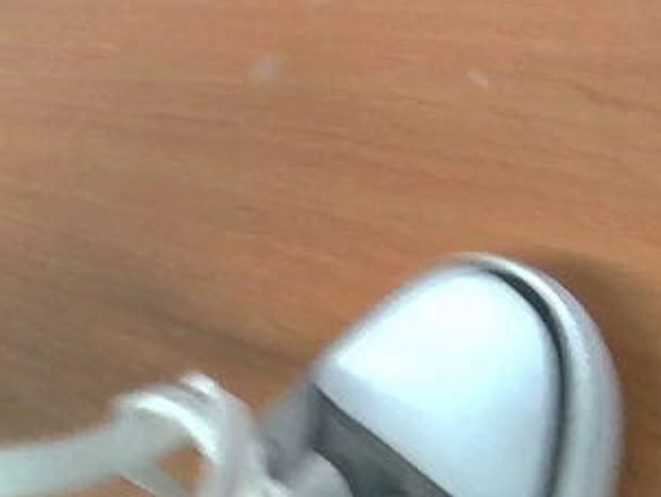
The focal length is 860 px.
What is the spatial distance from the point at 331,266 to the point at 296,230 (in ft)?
0.078

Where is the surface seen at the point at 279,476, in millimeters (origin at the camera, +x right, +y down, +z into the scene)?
(-11, 51, 187)

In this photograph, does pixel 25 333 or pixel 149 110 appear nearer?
pixel 25 333

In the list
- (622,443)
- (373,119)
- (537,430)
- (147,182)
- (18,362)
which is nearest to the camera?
(537,430)

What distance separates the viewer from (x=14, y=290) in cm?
36.5

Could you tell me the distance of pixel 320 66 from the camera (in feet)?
1.131

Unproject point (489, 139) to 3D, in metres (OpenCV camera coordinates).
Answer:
(0.051, -0.035, 0.281)

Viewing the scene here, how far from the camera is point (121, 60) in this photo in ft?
1.387

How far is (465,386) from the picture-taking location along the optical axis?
7.44 inches

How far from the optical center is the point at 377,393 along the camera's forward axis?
197mm

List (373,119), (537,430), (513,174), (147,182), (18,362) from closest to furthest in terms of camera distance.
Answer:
(537,430) < (513,174) < (373,119) < (18,362) < (147,182)

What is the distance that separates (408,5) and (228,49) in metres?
0.086

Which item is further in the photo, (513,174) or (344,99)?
(344,99)

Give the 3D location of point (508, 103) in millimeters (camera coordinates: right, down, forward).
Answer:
(58, -46, 285)

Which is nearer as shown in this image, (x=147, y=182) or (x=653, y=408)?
(x=653, y=408)

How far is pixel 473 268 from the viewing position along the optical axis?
209 millimetres

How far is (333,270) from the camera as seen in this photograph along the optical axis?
0.283 m

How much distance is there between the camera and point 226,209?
12.83 inches

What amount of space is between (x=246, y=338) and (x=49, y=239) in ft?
0.434

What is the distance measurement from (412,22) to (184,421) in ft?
0.663

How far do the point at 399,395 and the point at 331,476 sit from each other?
0.080ft

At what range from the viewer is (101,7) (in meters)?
0.462
